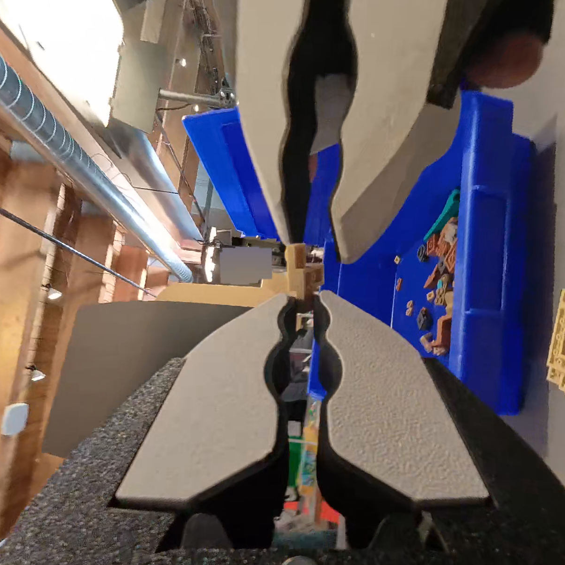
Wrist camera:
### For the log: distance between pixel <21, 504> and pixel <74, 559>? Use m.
5.34 meters

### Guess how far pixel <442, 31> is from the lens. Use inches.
4 inches

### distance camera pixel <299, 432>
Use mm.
1459 millimeters

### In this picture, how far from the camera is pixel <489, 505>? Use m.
0.06 meters

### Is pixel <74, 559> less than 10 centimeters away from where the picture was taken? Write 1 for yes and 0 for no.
1

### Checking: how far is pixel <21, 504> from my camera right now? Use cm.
396 centimeters

